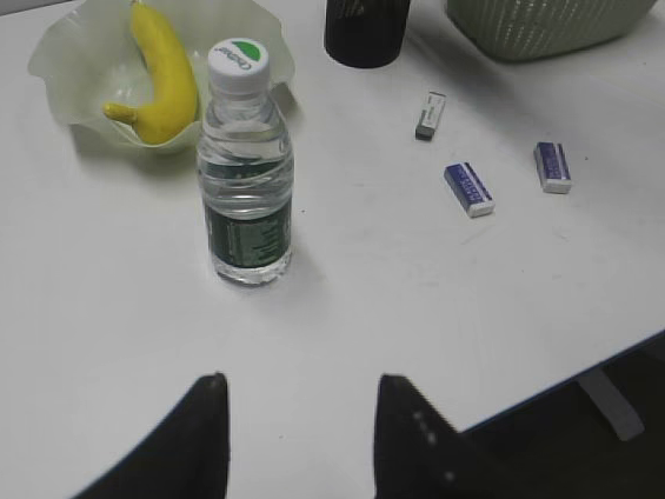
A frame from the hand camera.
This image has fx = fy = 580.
Operator: Do you know how wide the bottle is? (Unit: cm)
Robot: 5.4cm
Operator: Distance of the bottle from the lens? (Unit: cm)
Robot: 32.5cm
